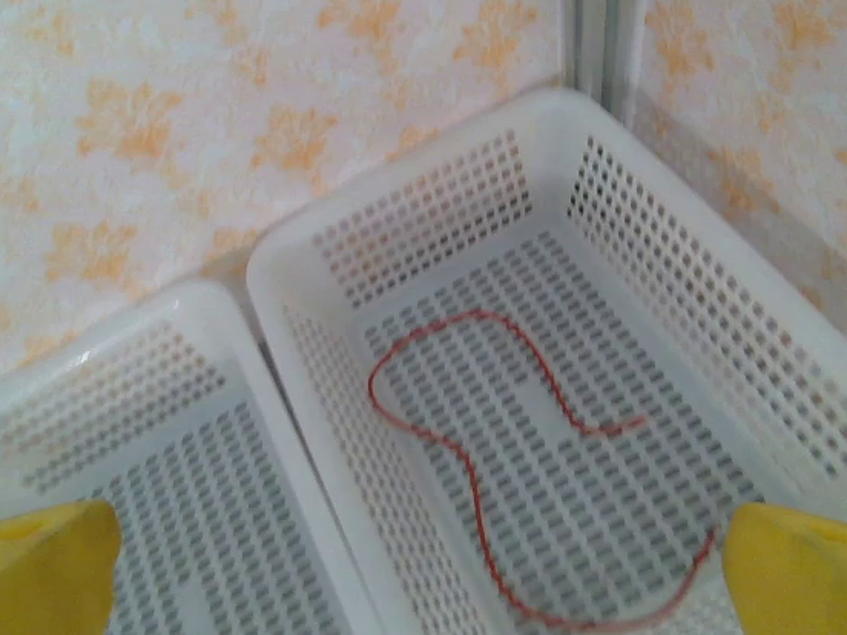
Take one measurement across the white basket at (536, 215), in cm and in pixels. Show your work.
Real span ≈ 26.6 cm
Edge pixels: (340, 522), (806, 303)
Span in pixels = √((806 - 340)² + (522 - 303)²) = 515 px
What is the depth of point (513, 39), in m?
0.389
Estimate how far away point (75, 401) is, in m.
0.421
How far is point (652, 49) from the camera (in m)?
0.376
